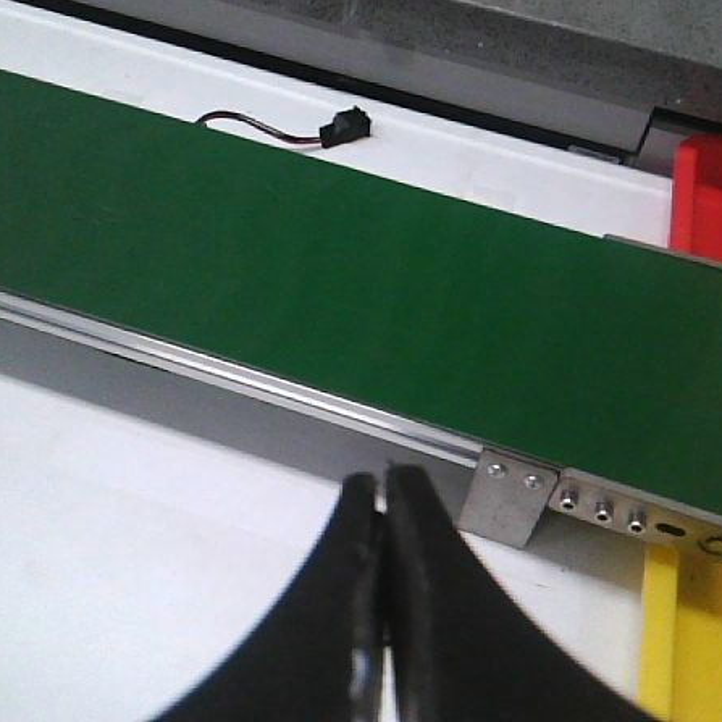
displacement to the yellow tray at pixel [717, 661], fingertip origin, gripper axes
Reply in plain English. It needs 0.145 m right, 0.195 m down and 0.180 m forward.
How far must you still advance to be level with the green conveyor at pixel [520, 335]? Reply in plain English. 0.252 m more.
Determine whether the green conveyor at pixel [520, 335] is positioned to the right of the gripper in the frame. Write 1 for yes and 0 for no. 1
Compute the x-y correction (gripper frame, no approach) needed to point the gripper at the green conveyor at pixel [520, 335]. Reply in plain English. To center the green conveyor at pixel [520, 335] on the tool axis, the gripper moves 0.063 m right and 0.070 m down.
